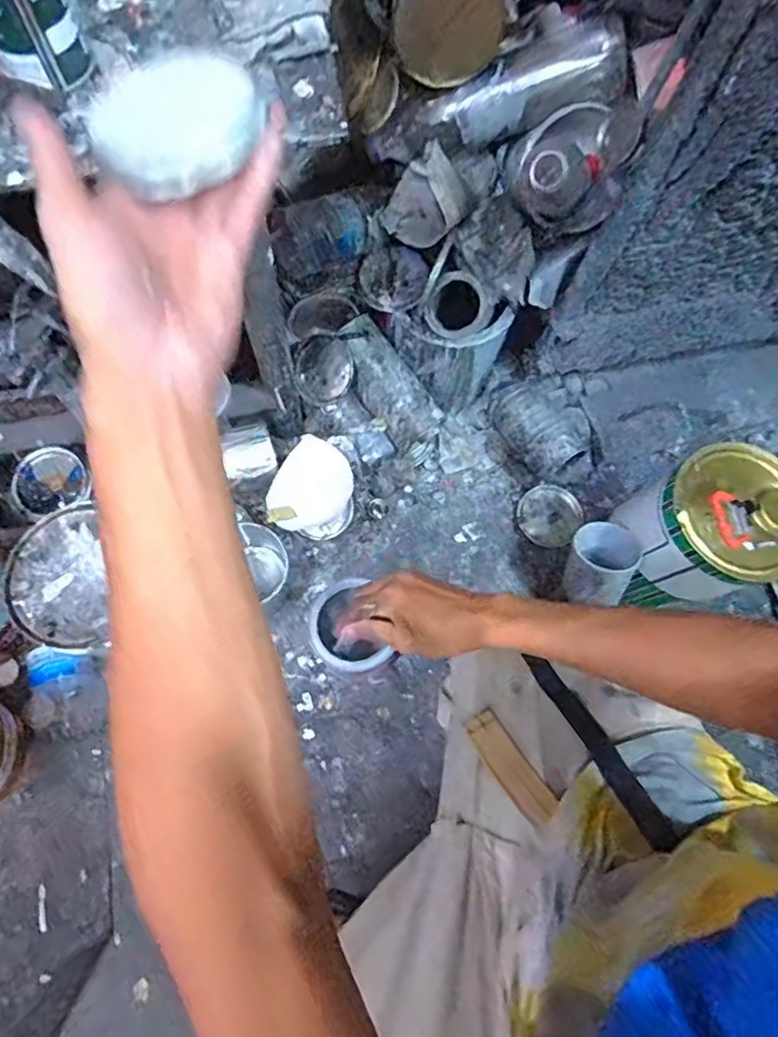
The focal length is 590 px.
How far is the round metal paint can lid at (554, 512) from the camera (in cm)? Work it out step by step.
Endpoints: (521, 496), (573, 535)
Real span ≈ 9.7 cm
Apparent span = √((573 − 521)² + (535 − 496)²) = 65 px
Depth = focal length × real span ÷ apparent span = 590 × 9.7 ÷ 65 = 88.0 cm
